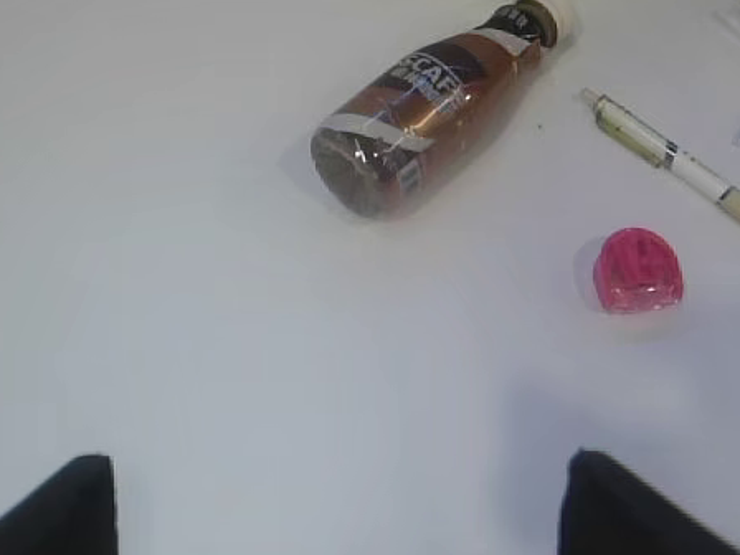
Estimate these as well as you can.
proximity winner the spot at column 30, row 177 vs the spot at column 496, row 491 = The spot at column 496, row 491.
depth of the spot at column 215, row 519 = 37.5 centimeters.
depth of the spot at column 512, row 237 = 43.4 centimeters.
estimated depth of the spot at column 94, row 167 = 46.9 centimeters.
